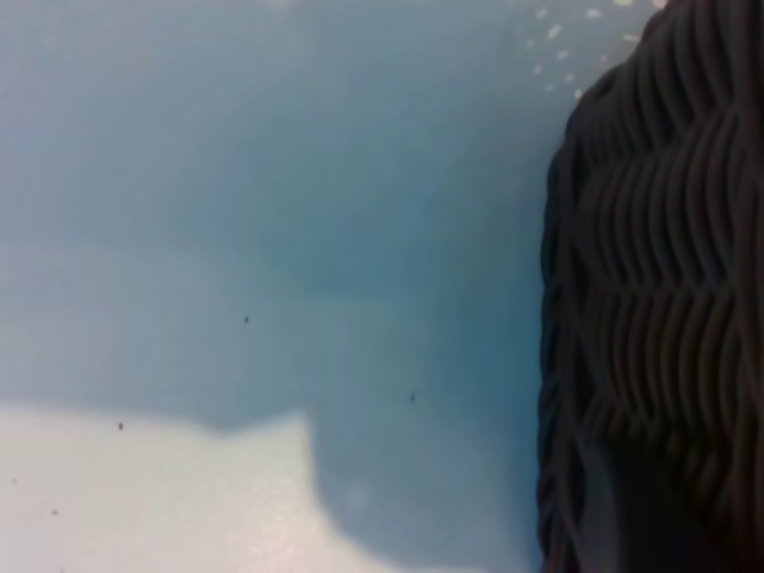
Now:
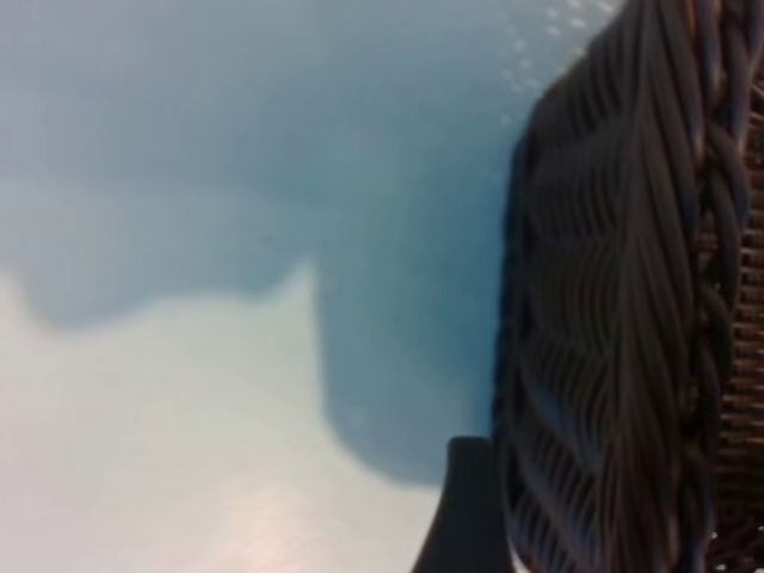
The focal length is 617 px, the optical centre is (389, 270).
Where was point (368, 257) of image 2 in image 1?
[395, 301]
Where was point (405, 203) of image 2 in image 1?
[436, 232]
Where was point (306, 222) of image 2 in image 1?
[317, 266]
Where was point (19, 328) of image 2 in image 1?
out of view
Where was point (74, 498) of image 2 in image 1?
out of view
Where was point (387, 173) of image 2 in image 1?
[412, 198]
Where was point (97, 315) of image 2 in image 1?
[66, 404]
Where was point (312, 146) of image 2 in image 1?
[318, 172]
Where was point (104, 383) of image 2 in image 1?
[82, 486]
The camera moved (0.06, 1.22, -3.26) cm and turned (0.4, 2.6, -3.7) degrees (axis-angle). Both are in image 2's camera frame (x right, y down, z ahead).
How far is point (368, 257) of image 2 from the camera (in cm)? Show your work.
In image 1: (395, 301)
Lens distortion: small
Corrected for the turn = (395, 301) rotated by (-0.4, -2.6, 3.7) degrees = (365, 305)
Disparity in y = 305 - 257 = 48 px
Pixels from centre = 305 - 270 = 35 px
Depth = (focal length * move down - pixels from centre * move ahead) / disparity = (617 * 1.22 - 35 * (-3.26)) / 48 = (752.74 - (-114.1)) / 48 = 866.84 / 48 = 18.1 cm
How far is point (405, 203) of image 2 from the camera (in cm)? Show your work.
In image 1: (436, 232)
Lens distortion: small
Corrected for the turn = (436, 232) rotated by (-0.4, -2.6, 3.7) degrees = (410, 239)
Disparity in y = 239 - 203 = 36 px
Pixels from centre = 239 - 270 = -31 px
Depth = (focal length * move down - pixels from centre * move ahead) / disparity = (617 * 1.22 - (-31) * (-3.26)) / 36 = (752.74 - 101.06) / 36 = 651.68 / 36 = 18.1 cm
